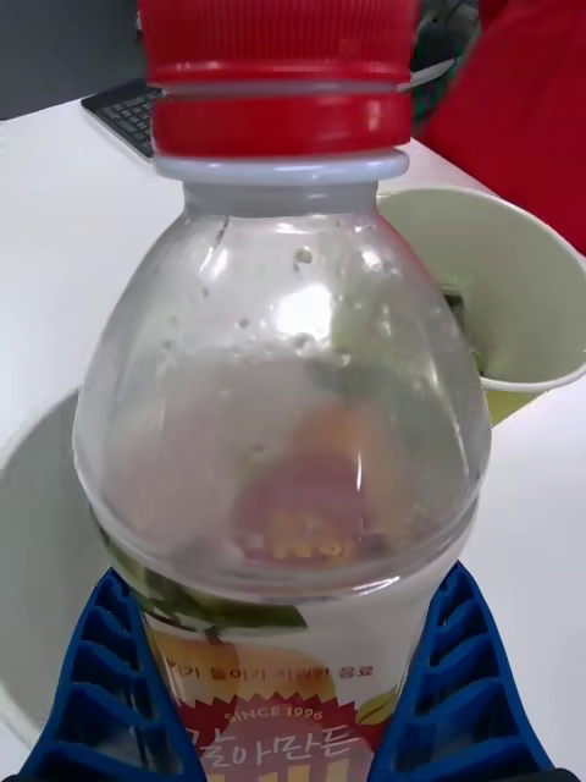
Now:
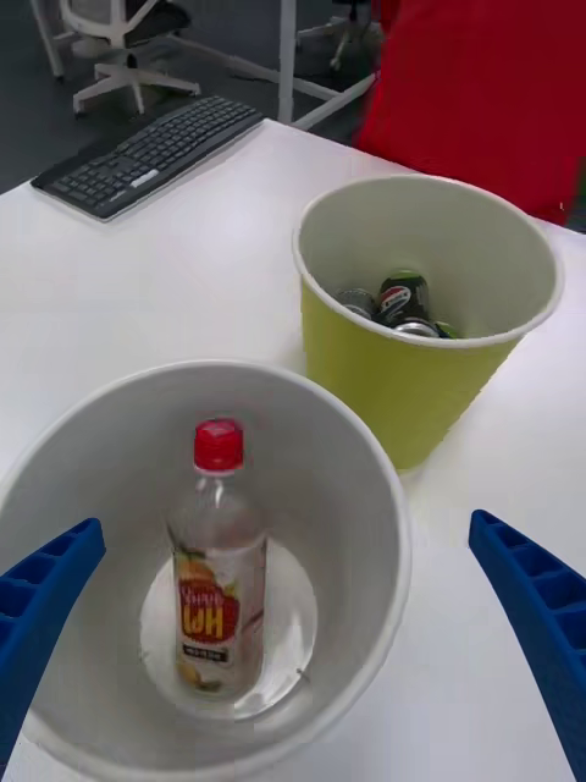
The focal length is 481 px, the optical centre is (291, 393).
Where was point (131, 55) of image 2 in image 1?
out of view
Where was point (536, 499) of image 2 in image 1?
[519, 540]
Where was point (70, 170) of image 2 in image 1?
[125, 98]
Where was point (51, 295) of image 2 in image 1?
[82, 226]
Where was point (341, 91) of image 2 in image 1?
[413, 71]
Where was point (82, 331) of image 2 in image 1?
[106, 271]
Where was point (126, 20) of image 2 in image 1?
out of view
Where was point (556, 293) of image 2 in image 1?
out of view
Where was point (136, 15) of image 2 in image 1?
out of view
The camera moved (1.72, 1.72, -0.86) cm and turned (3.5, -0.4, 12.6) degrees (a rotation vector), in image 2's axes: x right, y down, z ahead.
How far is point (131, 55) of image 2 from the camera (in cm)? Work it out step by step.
Match in image 1: out of view, so can't triangulate
Depth by eye ≈ 242.7 cm
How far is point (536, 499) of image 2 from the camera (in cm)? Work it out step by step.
Match in image 1: (519, 540)
Lens distortion: small
With the camera's turn undone = (519, 540) rotated by (-3.5, 0.4, -12.6) degrees = (558, 518)
Disparity in x = 558 - 536 = 22 px
Pixels from centre = 558 - 291 = 267 px
Depth = (focal length * move right - pixels from centre * move ahead) / disparity = (481 * 1.72 - 267 * (-0.86)) / 22 = (827.32 - (-229.62)) / 22 = 1056.94 / 22 = 48.0 cm
